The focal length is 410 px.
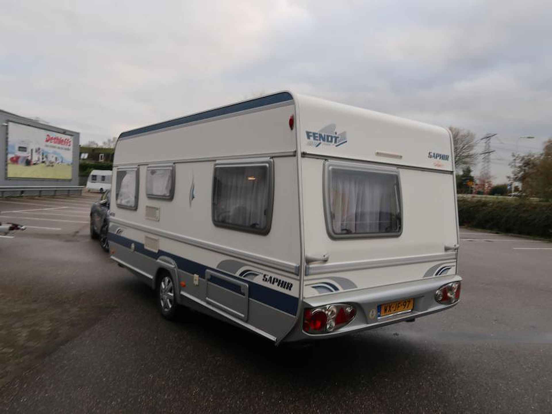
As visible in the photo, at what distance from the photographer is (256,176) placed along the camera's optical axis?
375 cm

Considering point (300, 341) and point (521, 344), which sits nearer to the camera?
point (300, 341)

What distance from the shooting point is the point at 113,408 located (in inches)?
125

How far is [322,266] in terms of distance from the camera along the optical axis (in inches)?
131

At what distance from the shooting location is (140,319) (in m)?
5.25

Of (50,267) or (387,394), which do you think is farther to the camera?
(50,267)

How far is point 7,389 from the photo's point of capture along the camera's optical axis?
3443 millimetres

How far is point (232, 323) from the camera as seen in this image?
13.1ft

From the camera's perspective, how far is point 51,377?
12.0 feet

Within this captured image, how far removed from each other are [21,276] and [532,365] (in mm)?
7639

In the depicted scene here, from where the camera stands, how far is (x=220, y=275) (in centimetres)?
413

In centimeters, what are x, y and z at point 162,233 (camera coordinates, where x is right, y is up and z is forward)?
(-145, -34, 527)

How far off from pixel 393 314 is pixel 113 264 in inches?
259

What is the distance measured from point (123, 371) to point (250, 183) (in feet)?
6.86

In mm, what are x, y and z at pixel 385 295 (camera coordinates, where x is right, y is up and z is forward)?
(978, -793, 3697)

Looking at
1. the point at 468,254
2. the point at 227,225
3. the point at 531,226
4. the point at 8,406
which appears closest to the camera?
the point at 8,406

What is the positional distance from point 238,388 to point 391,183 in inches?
92.3

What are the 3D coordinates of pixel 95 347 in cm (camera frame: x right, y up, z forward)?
(-189, -147, 433)

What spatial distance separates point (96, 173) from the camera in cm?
3575

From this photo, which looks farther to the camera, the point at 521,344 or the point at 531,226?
the point at 531,226

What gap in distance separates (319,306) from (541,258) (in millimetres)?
11977

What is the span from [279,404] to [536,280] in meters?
7.77

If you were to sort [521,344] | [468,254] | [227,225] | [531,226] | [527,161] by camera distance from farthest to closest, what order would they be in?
1. [527,161]
2. [531,226]
3. [468,254]
4. [521,344]
5. [227,225]
